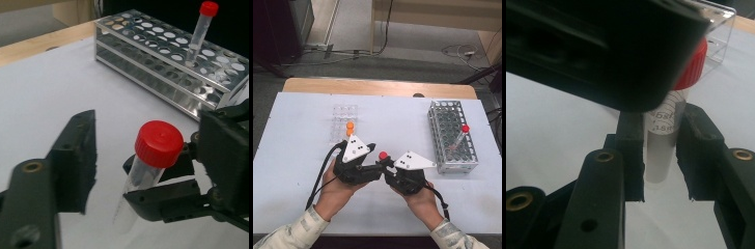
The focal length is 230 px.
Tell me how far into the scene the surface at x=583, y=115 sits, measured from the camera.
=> 25.9 cm
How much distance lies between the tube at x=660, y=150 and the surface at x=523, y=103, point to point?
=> 23.5 cm
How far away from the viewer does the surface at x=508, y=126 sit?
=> 25.5 cm
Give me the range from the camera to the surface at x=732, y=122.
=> 23.7 cm
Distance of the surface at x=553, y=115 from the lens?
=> 26.2 cm
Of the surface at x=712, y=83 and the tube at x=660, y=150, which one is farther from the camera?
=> the surface at x=712, y=83
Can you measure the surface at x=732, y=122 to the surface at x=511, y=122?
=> 24.3 cm
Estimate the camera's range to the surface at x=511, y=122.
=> 25.9 cm
